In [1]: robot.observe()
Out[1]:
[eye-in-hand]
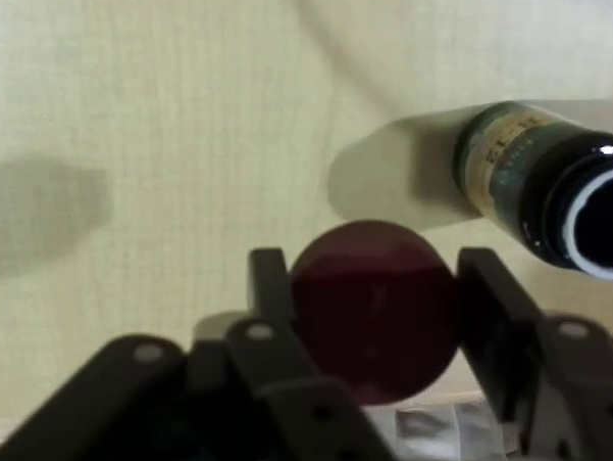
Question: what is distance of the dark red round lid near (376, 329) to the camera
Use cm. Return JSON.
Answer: {"result_cm": 16.5}

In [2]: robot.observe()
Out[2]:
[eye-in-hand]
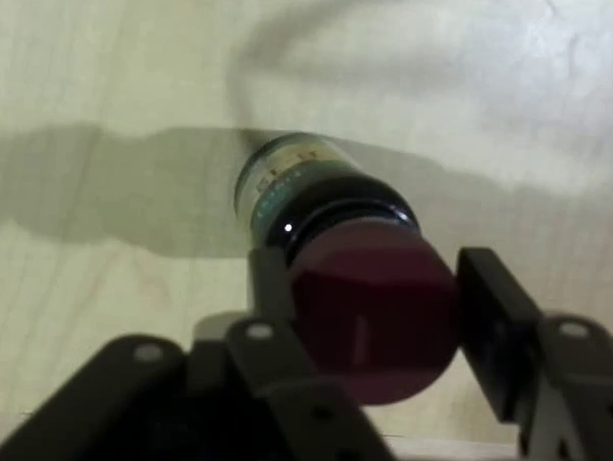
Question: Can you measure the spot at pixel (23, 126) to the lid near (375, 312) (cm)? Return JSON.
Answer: {"result_cm": 14.4}

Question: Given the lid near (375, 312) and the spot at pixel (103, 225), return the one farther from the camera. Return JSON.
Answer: {"result": "spot at pixel (103, 225)"}

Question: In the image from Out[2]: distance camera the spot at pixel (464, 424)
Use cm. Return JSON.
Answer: {"result_cm": 32.0}

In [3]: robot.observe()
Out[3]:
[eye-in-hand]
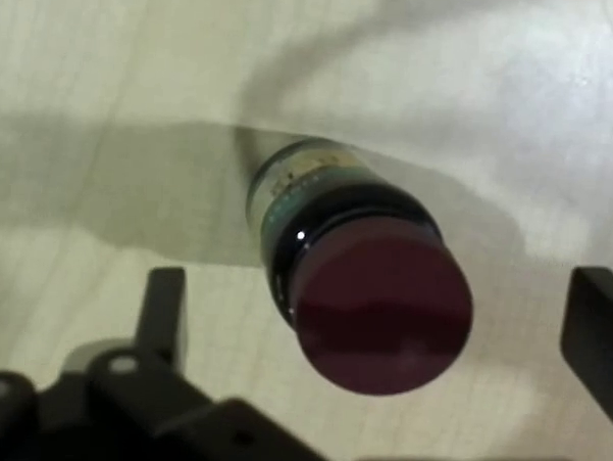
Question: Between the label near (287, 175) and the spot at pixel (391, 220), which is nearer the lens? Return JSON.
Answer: {"result": "spot at pixel (391, 220)"}

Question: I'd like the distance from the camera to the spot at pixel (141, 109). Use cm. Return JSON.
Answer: {"result_cm": 23.7}

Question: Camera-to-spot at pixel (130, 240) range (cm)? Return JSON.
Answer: {"result_cm": 24.9}

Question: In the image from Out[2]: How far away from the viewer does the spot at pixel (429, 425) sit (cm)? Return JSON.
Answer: {"result_cm": 31.7}

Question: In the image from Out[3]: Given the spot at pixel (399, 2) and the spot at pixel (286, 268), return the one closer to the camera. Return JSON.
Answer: {"result": "spot at pixel (286, 268)"}

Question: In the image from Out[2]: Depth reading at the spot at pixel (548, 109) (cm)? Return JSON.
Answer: {"result_cm": 28.4}

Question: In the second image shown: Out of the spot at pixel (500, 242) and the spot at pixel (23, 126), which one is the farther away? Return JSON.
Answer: {"result": "spot at pixel (500, 242)"}

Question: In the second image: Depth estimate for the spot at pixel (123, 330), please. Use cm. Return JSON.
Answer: {"result_cm": 27.4}

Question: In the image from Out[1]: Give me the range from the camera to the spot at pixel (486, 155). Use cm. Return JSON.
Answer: {"result_cm": 28.0}

